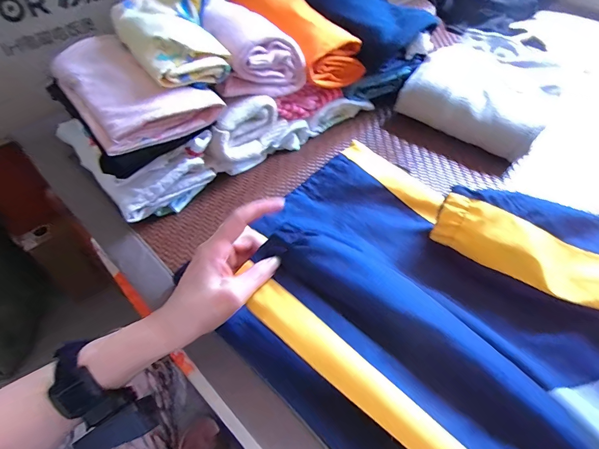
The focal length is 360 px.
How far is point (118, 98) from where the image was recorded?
427 mm

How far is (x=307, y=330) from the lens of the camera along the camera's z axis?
1.036ft

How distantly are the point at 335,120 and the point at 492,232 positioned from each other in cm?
33.4

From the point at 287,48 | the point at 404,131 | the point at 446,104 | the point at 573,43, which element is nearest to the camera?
the point at 287,48

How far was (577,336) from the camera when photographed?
15.08 inches

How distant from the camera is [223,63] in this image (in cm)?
42.7

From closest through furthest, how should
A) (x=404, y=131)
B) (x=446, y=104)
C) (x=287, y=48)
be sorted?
(x=287, y=48) < (x=446, y=104) < (x=404, y=131)

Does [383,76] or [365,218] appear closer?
[365,218]

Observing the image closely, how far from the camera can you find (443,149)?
2.007 feet

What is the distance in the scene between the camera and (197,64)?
40.5 centimetres

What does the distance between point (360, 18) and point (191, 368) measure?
1.991 ft

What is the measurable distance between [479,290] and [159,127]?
41.1 cm

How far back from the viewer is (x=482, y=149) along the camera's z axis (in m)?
0.59

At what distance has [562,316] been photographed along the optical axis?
395mm

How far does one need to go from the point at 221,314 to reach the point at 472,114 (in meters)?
0.48

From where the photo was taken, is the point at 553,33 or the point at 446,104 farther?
the point at 553,33

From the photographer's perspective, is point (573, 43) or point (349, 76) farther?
point (573, 43)

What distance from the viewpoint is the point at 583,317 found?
15.31 inches

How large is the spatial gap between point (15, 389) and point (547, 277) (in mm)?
523

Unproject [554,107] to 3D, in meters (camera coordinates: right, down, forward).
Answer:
(0.405, -0.185, 0.567)

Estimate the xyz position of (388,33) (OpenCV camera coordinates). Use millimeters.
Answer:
(137, -292, 547)

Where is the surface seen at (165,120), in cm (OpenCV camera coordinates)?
(-15.0, -11.6, 40.0)

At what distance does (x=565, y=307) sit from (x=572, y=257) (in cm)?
5.5
